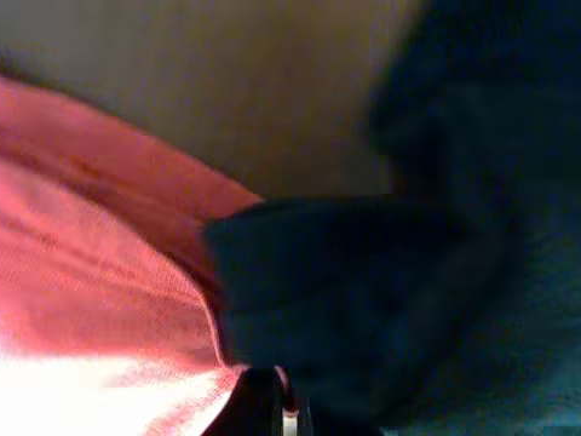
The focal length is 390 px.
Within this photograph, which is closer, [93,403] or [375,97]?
[375,97]

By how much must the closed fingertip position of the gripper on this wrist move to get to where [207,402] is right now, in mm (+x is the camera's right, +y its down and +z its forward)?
(-21, 13, 6)

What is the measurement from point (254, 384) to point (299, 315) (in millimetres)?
22

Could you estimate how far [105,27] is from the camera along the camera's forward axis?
0.07 meters

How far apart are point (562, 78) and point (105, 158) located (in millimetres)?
88

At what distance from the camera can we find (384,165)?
8.0 centimetres

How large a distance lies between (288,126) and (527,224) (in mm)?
50

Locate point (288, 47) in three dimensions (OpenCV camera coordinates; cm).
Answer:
(0.0, -3.1, 7.2)

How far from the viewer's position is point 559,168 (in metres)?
0.07

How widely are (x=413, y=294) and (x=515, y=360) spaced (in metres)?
0.03

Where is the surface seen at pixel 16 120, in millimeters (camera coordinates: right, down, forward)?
(-55, -20, 78)

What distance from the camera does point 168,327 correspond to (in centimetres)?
9.3

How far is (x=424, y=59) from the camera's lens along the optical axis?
0.236ft

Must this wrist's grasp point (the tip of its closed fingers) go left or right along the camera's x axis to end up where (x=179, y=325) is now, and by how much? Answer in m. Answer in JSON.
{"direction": "left", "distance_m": 0.025}

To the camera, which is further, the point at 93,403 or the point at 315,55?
the point at 93,403

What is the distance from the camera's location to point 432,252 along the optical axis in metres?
0.08

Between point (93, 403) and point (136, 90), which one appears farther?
point (93, 403)

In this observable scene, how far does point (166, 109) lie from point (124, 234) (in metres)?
0.03

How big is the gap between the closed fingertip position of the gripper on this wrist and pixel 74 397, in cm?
5.9

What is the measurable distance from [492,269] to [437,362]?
23mm

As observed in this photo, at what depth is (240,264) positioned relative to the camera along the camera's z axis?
8.6 cm

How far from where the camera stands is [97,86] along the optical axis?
0.242 ft

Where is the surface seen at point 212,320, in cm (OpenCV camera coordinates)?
(-1.8, 2.4, 9.2)

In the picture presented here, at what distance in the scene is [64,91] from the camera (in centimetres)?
7.4
